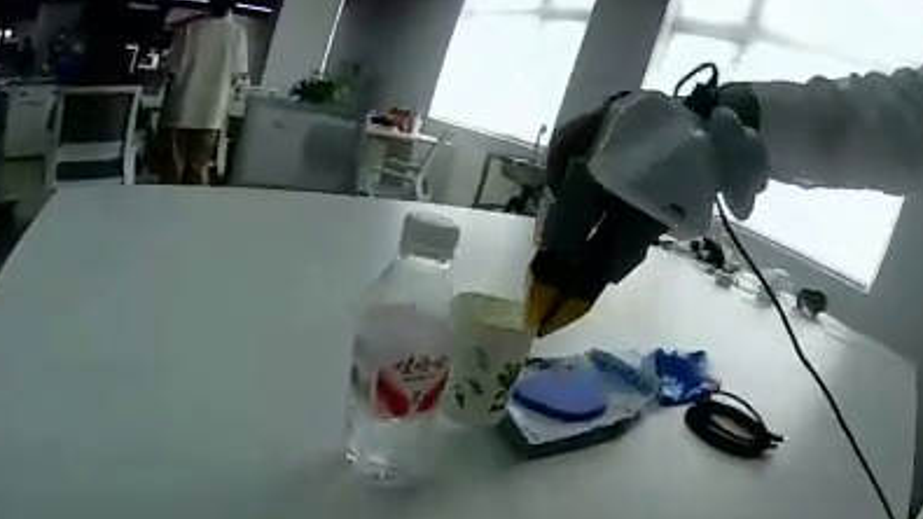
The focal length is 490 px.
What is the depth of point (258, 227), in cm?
68.0
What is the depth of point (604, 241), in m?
0.319
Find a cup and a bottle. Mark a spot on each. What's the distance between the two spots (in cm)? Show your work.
Cup: at (491, 335), depth ≈ 32.3 cm
Bottle: at (403, 344), depth ≈ 26.4 cm
Gap in the image plane ≈ 4.5 cm
Depth gap = 32.3 - 26.4 = 5.9 cm
Total distance = √(gap in the image plane² + depth gap²) = √(4.5² + 5.9²) = 7.4 cm
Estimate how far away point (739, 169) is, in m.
0.232
